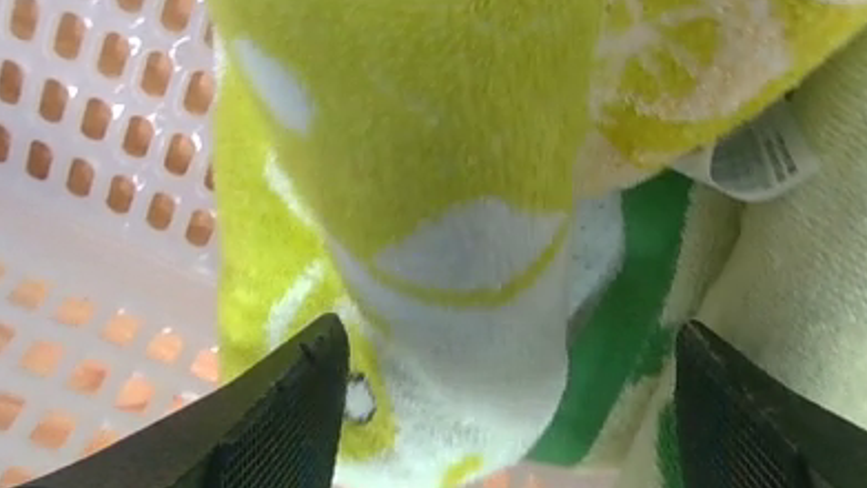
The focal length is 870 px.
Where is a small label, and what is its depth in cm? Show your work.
Position in the image: (759, 160)
Endpoints: (715, 187), (802, 135)
Span in the image = √((802 − 715)² + (187 − 135)²) = 101 px
True span ≈ 1.5 cm
Depth = focal length × true span ÷ span in the image = 870 × 1.5 ÷ 101 = 12.9 cm
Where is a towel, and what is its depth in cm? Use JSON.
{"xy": [480, 38], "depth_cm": 9.6}
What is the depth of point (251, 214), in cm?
15.8
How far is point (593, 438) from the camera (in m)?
0.182
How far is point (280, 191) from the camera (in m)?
0.152
